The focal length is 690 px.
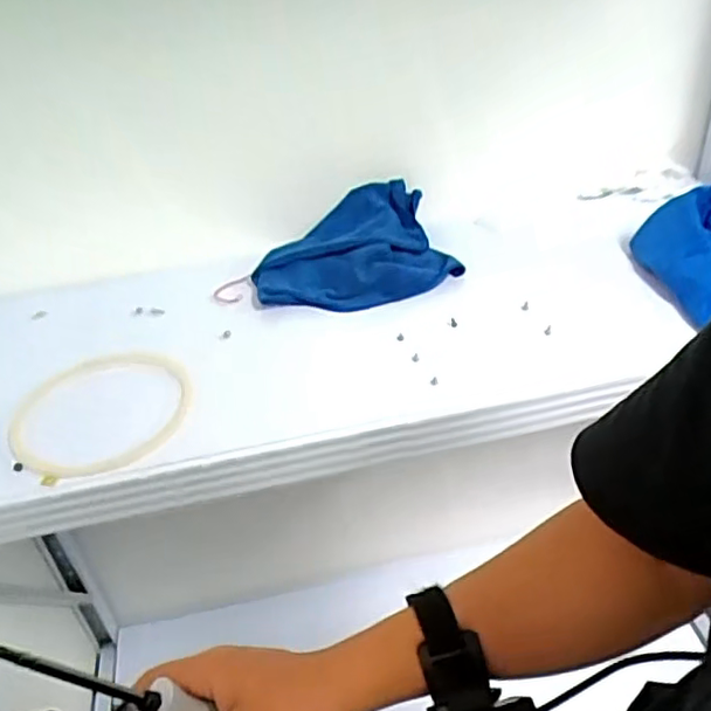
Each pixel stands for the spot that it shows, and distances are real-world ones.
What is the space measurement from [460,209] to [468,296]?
7.97 inches

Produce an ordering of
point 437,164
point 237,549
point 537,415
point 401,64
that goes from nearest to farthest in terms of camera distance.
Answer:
point 401,64 → point 537,415 → point 437,164 → point 237,549

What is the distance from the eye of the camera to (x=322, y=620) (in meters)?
1.38

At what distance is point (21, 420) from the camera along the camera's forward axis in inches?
27.75

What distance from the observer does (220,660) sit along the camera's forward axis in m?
0.40

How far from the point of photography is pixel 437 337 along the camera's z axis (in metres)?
0.78

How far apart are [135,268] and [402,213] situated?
412 millimetres

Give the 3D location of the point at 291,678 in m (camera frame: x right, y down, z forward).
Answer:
(-0.037, 0.186, 0.396)

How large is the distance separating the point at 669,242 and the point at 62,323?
2.422 ft

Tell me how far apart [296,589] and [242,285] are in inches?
28.48

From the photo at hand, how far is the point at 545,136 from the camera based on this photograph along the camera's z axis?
888mm

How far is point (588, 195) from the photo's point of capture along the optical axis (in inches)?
40.46

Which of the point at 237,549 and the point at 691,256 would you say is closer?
the point at 691,256

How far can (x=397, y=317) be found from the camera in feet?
2.65

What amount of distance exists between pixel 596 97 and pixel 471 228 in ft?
0.80

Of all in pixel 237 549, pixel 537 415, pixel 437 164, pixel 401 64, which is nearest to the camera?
pixel 401 64

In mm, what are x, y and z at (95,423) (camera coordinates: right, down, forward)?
(-283, 75, 750)

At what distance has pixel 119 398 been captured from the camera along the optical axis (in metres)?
0.75

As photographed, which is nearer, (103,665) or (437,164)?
(437,164)

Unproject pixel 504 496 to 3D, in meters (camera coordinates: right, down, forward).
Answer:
(0.279, 0.263, 1.287)

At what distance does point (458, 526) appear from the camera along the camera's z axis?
4.315 ft

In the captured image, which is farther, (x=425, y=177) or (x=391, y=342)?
(x=425, y=177)

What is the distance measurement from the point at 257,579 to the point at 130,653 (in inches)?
10.58
